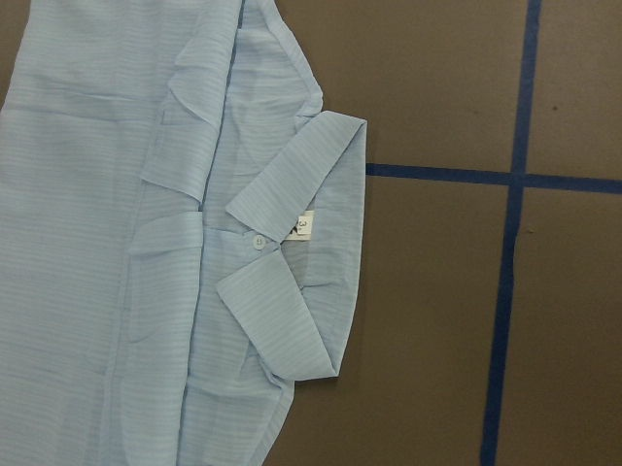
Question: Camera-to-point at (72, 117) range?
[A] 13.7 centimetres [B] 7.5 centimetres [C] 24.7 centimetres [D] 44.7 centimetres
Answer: D

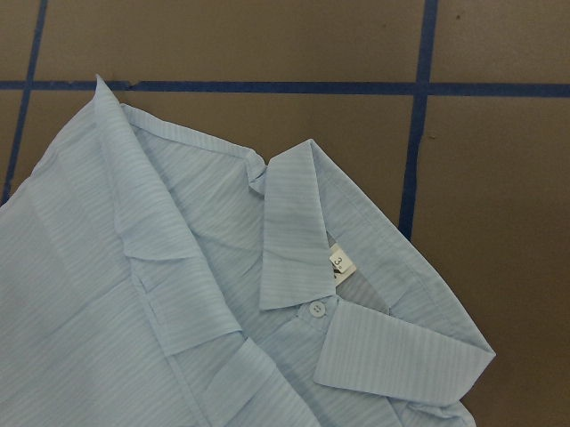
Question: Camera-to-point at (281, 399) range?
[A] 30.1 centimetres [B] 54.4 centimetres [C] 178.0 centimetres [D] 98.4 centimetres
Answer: A

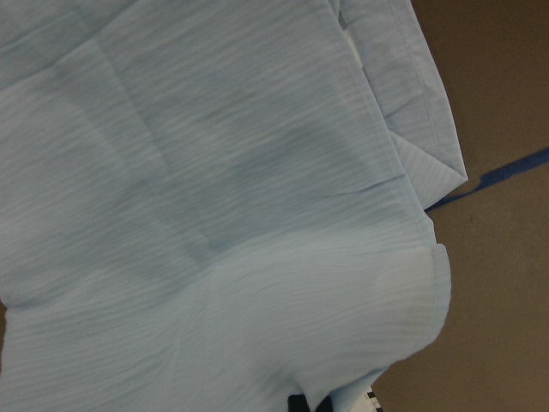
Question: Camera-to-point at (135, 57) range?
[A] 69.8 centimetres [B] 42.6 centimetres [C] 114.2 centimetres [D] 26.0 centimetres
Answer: D

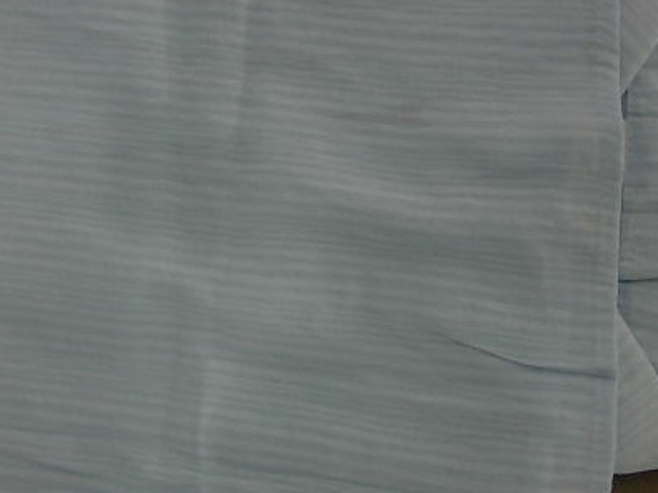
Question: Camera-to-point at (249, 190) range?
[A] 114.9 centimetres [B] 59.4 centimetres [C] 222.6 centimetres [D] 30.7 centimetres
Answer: D

